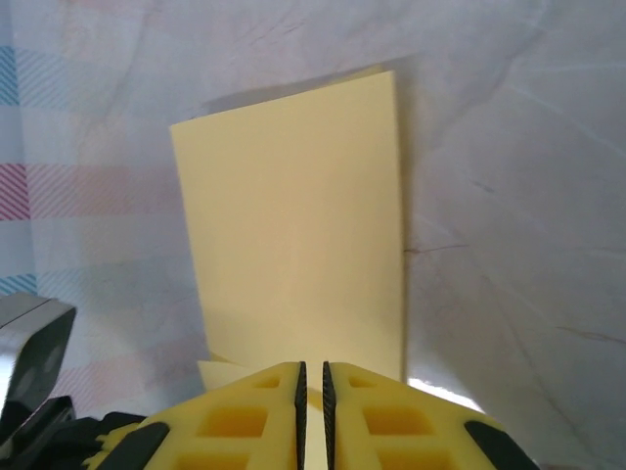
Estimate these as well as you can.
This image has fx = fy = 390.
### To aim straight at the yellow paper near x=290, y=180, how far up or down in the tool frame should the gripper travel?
0.033 metres up

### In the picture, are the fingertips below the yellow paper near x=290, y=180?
yes

